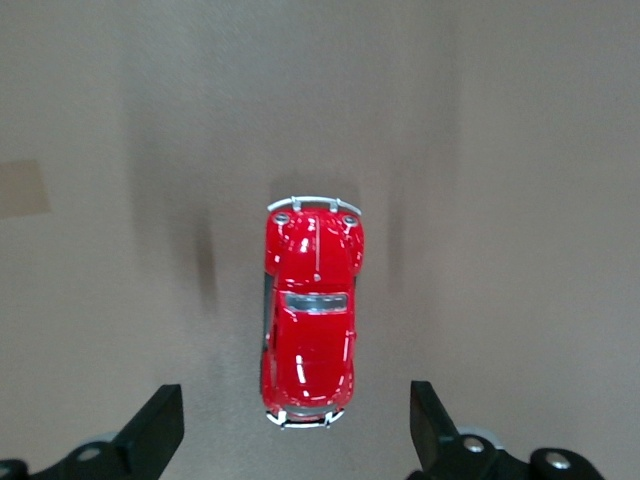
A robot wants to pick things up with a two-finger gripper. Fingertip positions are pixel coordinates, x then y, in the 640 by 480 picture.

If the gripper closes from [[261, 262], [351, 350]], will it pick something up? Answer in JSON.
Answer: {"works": false, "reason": "too_narrow"}

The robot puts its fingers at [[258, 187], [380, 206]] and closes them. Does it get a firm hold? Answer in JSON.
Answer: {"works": false, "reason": "slips"}

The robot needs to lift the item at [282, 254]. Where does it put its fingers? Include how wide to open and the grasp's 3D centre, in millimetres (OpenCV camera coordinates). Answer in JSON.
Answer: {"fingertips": [[244, 307], [369, 310]], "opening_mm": 59, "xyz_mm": [-7, 30, 180]}

